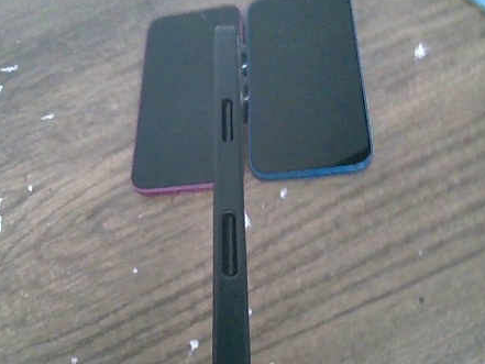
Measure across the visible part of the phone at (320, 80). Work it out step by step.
Real size ≈ 6.9 cm
Endpoints: (249, 89), (360, 76)
Apparent size = √((360 - 249)² + (89 - 76)²) = 112 px
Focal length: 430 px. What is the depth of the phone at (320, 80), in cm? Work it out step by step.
Depth = focal length × real size / apparent size = 430 × 6.9 / 112 = 26.5 cm
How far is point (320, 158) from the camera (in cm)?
24.9
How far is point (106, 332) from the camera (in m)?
0.241
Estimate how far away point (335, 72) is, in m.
0.269
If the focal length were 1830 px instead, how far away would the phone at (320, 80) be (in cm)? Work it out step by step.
Depth = focal length × real size / apparent size = 1830 × 6.9 / 112 = 112.7 cm
